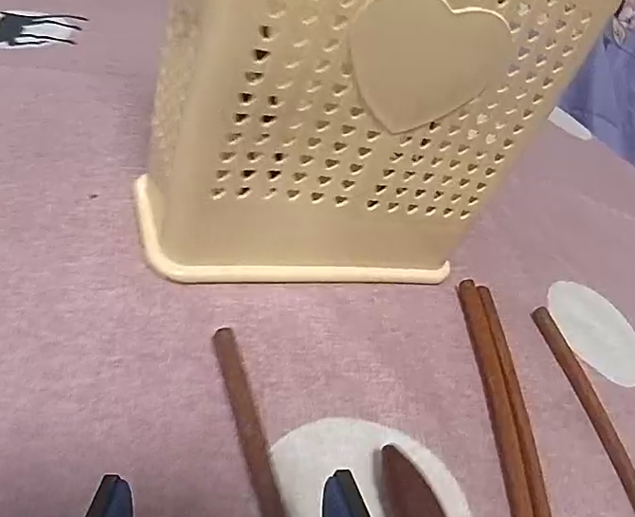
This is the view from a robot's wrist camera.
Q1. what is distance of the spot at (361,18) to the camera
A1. 149mm

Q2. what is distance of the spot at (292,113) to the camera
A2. 168mm

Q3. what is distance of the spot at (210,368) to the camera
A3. 178mm

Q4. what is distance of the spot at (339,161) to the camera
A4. 188mm

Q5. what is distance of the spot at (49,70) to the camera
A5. 286mm

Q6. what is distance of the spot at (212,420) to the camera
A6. 164mm

